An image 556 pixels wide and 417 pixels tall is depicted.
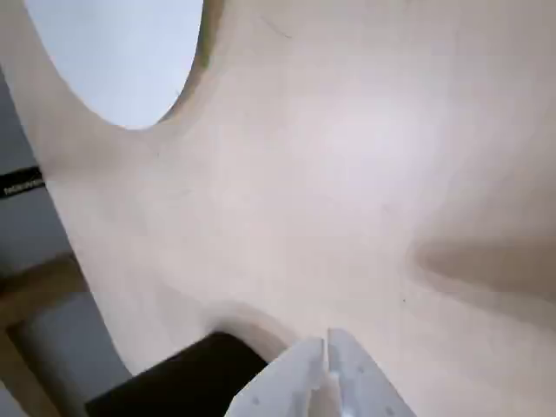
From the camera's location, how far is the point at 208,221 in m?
0.15

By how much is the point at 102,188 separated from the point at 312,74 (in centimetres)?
19.8

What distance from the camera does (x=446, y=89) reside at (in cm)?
7.4

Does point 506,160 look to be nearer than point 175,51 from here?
Yes

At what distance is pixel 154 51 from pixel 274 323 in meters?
0.13

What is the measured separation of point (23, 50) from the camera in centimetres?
24.1

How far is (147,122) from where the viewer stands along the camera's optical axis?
0.14 m

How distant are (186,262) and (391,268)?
12.3 centimetres

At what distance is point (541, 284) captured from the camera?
8.0 cm

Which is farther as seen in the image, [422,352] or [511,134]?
[422,352]

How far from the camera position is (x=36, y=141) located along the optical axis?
30.0 cm

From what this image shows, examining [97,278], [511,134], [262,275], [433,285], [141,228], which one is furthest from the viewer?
[97,278]

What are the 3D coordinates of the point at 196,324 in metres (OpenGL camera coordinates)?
(-0.040, -0.068, -0.213)

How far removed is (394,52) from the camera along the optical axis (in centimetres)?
7.7

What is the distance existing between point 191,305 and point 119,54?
0.15 metres

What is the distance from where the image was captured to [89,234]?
1.021 ft

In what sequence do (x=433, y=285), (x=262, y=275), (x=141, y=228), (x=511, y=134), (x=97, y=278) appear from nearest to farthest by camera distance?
(x=511, y=134)
(x=433, y=285)
(x=262, y=275)
(x=141, y=228)
(x=97, y=278)

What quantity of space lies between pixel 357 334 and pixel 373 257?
3.7 centimetres

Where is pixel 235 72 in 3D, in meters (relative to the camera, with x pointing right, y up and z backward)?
(-0.006, 0.055, -0.106)

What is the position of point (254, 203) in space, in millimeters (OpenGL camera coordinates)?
(1, 10, -126)

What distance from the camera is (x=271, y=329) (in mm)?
154

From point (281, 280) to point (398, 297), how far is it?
0.160ft

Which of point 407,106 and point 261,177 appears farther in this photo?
point 261,177
